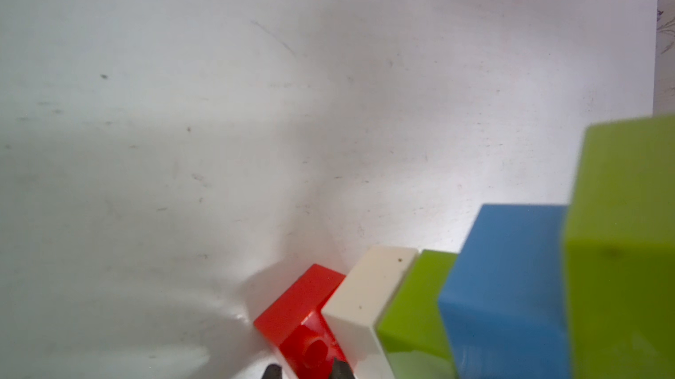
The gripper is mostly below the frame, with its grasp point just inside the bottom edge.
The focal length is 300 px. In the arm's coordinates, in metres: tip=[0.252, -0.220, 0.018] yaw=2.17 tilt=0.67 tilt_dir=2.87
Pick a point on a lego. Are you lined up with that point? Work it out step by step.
Lego: at (293, 326)
Spot straight below the gripper: (309, 377)
Gap right in the picture ≈ -0.007 m
Gap up in the picture ≈ 0.018 m
Picture right, in the arm's axes = (cos(yaw), sin(yaw)) = (cos(2.17), sin(2.17)) = (-0.564, 0.826)
Picture up, in the arm's axes = (-sin(yaw), cos(yaw)) = (-0.826, -0.564)
Move = gap right × picture right + gap up × picture up = -0.007 × (-0.564, 0.826) + 0.018 × (-0.826, -0.564) = (-0.011, -0.016) m
Target = tip + move = (0.252, -0.220) + (-0.011, -0.016) = (0.241, -0.236) m
Distance to move = √((-0.011)² + (-0.016)²) = 0.019 m
Lined up (within 0.02 m)? 0.019 < 0.02, so yes
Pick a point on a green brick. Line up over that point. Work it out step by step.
Green brick: at (411, 333)
Spot straight below the gripper: (309, 377)
Gap right in the picture ≈ 0.010 m
Gap up in the picture ≈ 0.023 m
Picture right, in the arm's axes = (cos(yaw), sin(yaw)) = (cos(2.17), sin(2.17)) = (-0.564, 0.826)
Picture up, in the arm's axes = (-sin(yaw), cos(yaw)) = (-0.826, -0.564)
Move = gap right × picture right + gap up × picture up = 0.010 × (-0.564, 0.826) + 0.023 × (-0.826, -0.564) = (-0.025, -0.005) m
Target = tip + move = (0.252, -0.220) + (-0.025, -0.005) = (0.227, -0.225) m
Distance to move = √((-0.025)² + (-0.005)²) = 0.025 m
Already lined up (within 0.02 m)? 0.025 ≥ 0.02, so no
